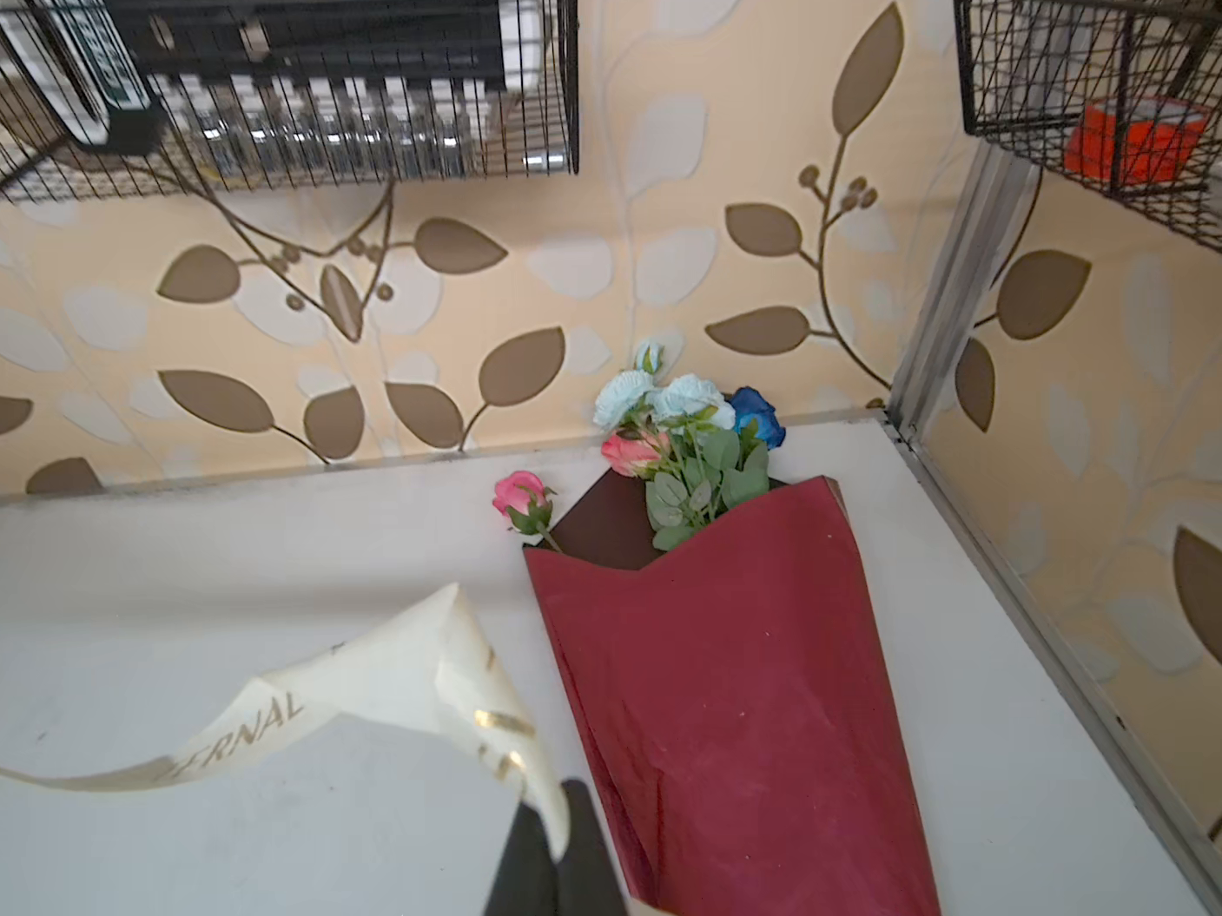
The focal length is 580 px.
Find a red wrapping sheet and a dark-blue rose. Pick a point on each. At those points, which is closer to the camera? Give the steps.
Red wrapping sheet: pixel (718, 652), depth: about 42.4 cm
Dark-blue rose: pixel (753, 410), depth: about 57.6 cm
Depths: 42.4 < 57.6
Closer: red wrapping sheet
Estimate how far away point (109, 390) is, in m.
0.625
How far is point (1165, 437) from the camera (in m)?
0.365
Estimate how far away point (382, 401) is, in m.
0.647
